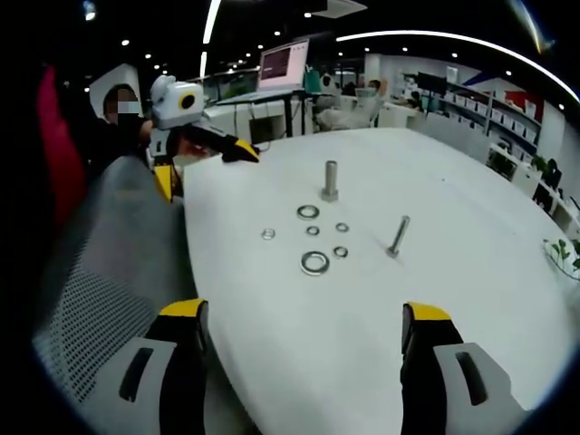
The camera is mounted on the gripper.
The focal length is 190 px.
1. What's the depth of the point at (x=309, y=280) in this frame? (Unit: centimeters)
20.8 centimeters
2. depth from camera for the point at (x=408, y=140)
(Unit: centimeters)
68.6 centimeters
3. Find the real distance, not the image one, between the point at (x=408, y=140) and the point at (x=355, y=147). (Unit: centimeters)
34.4 centimeters
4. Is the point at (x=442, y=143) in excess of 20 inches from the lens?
yes
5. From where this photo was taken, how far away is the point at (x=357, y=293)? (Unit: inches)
7.5 inches
